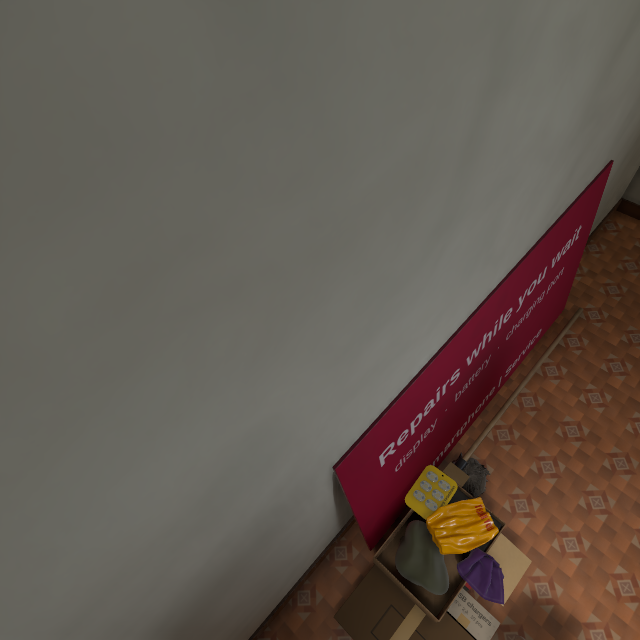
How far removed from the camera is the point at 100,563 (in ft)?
2.00

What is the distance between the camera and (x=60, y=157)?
294 millimetres

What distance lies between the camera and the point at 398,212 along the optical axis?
68.9 centimetres

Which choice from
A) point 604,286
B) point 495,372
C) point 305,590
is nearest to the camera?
point 305,590

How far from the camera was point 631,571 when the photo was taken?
177.4cm

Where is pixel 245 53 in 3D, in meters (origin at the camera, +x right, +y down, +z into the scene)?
(-0.057, -0.204, 0.351)

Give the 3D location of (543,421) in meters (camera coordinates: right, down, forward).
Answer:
(1.041, 0.473, 2.132)

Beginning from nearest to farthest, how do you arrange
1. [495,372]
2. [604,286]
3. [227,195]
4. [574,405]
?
1. [227,195]
2. [495,372]
3. [574,405]
4. [604,286]

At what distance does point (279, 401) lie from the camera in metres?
0.75

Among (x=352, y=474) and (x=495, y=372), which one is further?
(x=495, y=372)

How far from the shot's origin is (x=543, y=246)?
163.1 cm

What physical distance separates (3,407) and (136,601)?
566 mm

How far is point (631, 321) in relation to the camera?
7.808 feet

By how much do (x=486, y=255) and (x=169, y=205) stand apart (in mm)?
997

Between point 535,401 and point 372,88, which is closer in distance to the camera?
point 372,88

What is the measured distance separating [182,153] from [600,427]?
230.7 cm

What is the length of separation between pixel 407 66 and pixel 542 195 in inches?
37.16

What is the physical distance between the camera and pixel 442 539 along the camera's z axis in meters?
1.63

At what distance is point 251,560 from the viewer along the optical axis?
1142 millimetres

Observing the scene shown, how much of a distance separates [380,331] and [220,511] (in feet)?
1.47

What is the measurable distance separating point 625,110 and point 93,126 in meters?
1.73

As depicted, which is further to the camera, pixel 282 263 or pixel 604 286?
pixel 604 286

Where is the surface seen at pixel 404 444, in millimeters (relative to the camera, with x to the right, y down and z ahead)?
(285, 420, 1544)
